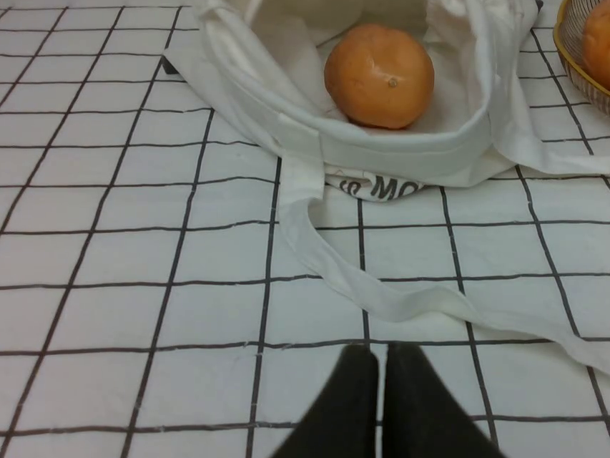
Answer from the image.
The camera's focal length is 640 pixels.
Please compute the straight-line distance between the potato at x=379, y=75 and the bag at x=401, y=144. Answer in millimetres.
58 millimeters
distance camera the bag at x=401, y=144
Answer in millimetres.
324 millimeters
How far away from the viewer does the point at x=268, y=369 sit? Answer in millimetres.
282 millimeters
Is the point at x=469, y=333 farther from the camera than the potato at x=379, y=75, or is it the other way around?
the potato at x=379, y=75
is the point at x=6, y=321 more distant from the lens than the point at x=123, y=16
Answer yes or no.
no
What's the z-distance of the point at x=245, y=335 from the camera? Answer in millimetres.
297 millimeters
